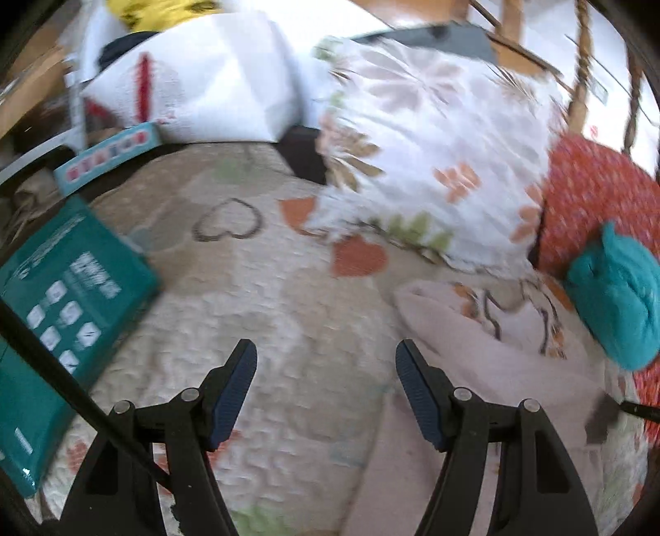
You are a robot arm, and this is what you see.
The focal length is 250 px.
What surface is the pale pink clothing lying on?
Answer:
A quilted, patterned bedspread
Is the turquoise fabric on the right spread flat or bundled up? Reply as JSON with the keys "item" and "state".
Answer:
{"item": "turquoise fabric", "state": "bundled up"}
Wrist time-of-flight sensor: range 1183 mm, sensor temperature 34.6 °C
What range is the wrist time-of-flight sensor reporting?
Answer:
The wrist time-of-flight sensor is reporting a range of 1183 mm.
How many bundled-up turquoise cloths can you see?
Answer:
There is one bundled-up turquoise cloth.
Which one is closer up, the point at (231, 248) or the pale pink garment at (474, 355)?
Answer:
pale pink garment at (474, 355)
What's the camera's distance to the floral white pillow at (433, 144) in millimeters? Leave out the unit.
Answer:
322
